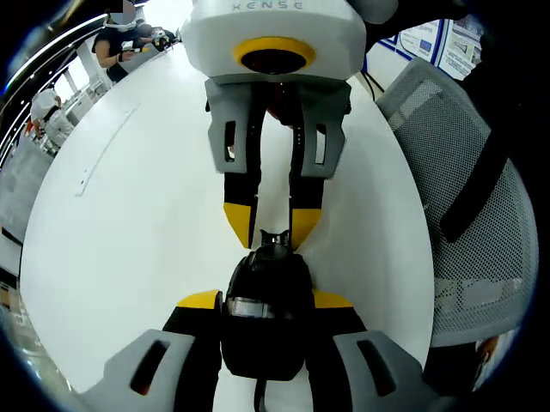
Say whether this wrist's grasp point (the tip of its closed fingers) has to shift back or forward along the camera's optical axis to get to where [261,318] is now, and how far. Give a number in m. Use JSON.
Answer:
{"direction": "back", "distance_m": 0.044}

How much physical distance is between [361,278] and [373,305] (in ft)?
0.112

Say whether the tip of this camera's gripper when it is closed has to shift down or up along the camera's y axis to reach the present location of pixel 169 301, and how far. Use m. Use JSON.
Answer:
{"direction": "down", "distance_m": 0.038}

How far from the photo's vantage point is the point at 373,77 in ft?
6.224

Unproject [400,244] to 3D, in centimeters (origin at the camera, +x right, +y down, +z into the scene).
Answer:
(15.1, 4.1, 16.9)

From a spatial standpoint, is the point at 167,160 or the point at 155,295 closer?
the point at 155,295

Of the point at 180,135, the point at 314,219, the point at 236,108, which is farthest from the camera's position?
the point at 180,135

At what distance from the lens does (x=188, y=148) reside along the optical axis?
0.794ft

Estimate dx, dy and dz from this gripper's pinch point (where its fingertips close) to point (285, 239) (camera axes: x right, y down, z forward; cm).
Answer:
(1.1, -2.9, 5.4)

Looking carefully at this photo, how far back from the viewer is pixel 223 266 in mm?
168

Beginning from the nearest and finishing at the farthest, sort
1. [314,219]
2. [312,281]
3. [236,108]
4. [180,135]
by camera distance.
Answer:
[236,108]
[314,219]
[312,281]
[180,135]

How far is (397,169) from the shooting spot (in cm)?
21.3

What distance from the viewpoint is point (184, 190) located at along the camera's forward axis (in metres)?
0.208

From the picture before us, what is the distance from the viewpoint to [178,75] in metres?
0.424

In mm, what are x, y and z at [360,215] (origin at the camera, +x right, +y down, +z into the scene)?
(101, 8, 186)

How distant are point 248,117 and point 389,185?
0.652 ft

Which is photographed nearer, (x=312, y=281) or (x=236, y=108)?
(x=236, y=108)

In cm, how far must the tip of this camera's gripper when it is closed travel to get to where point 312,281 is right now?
5.8

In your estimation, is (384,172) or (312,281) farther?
(384,172)

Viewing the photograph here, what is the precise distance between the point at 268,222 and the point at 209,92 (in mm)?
134

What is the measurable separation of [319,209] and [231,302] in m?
0.088

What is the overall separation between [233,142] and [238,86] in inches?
1.58

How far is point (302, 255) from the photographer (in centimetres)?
17.2

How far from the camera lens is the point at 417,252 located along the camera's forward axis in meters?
0.162

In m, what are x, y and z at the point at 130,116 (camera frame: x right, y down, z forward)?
(-0.375, -0.248, 0.330)

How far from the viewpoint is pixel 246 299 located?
0.249ft

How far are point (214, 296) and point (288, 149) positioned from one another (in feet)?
0.639
